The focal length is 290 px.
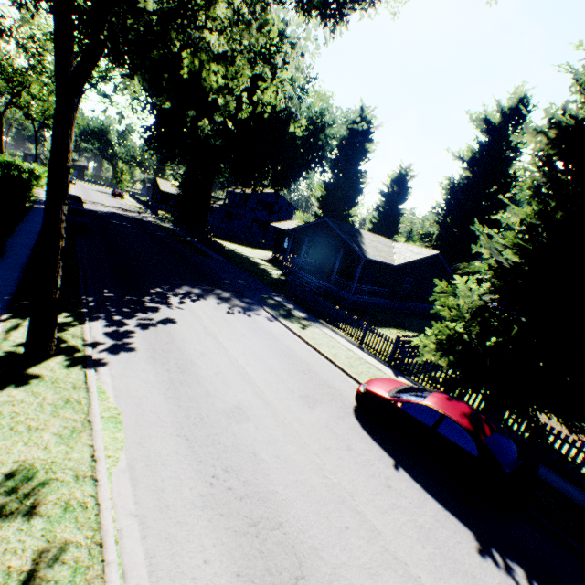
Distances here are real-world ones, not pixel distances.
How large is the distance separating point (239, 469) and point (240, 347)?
5838 mm

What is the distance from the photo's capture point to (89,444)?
225 inches

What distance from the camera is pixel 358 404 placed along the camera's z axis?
9742 millimetres

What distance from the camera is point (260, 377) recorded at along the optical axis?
10039mm

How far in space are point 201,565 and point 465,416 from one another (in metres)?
7.10

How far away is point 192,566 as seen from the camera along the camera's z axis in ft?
14.5

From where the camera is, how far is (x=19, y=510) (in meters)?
4.37

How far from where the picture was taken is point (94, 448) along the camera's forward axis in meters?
5.68

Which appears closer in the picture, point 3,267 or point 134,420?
point 134,420

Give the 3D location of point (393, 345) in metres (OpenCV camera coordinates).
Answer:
(5.01, 2.61, 14.50)

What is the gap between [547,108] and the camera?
9.25 metres

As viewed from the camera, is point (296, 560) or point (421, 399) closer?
point (296, 560)

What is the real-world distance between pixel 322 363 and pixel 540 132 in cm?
1112

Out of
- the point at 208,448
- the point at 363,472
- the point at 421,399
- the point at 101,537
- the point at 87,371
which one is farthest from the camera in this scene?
the point at 421,399

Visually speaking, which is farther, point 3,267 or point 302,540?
point 3,267

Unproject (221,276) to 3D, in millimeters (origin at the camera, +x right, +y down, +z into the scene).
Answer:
(-5434, -1227, 22438)

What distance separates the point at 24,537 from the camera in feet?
13.4

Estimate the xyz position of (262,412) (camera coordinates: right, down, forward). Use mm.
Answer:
(-843, 3413, 8305)

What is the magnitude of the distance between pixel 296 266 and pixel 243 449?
27001mm

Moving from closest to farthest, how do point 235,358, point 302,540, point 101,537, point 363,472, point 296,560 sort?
point 101,537 → point 296,560 → point 302,540 → point 363,472 → point 235,358

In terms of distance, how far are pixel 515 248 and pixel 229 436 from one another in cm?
1192

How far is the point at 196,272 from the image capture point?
21.4 metres

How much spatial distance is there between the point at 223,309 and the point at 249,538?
11474 mm
